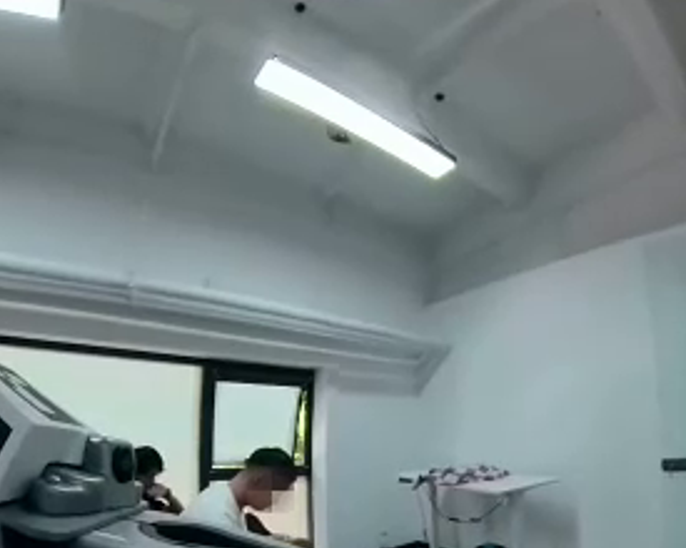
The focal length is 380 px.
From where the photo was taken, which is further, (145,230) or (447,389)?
(447,389)

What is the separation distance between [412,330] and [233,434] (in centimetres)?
187.4

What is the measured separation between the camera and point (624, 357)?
6.077 ft

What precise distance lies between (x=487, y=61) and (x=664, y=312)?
6.218 ft

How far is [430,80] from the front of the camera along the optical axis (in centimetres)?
239.7

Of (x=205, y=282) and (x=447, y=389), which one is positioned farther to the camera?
(x=447, y=389)

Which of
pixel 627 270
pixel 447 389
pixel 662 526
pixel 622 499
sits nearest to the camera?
pixel 662 526

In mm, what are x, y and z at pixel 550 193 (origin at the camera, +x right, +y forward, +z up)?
(1624, 2860, 747)

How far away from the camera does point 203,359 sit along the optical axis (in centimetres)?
301.2

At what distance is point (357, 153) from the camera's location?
3.084 meters

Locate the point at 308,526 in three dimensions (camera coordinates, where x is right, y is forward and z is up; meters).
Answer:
(-0.426, 2.873, -2.132)

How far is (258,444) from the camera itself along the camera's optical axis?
302.2 centimetres

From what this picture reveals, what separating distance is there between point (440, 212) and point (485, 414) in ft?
6.451

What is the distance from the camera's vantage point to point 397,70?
2.382 meters

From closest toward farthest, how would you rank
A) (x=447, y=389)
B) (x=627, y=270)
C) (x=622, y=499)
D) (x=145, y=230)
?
(x=622, y=499) → (x=627, y=270) → (x=145, y=230) → (x=447, y=389)

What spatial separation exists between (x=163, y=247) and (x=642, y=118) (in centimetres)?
352.8

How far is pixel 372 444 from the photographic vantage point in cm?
314.0

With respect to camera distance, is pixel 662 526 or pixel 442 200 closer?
pixel 662 526

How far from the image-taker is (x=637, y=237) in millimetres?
2058

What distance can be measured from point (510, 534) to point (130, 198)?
3.714 m

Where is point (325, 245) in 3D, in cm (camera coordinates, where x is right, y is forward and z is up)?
(-14.9, 341.5, 24.5)

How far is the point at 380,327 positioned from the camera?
297.0 centimetres

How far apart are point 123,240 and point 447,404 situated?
2834 millimetres
